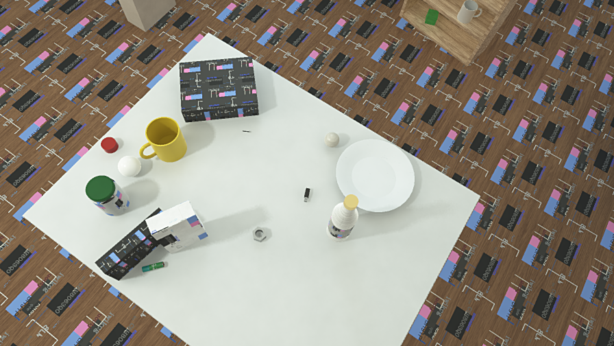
[INFO] lens-to-point at <183, 10> distance (meters): 2.540
[INFO] the bottle @ <342, 219> observed depth (meters): 0.949
[INFO] depth reading for the ball @ <129, 166> (meters): 1.088
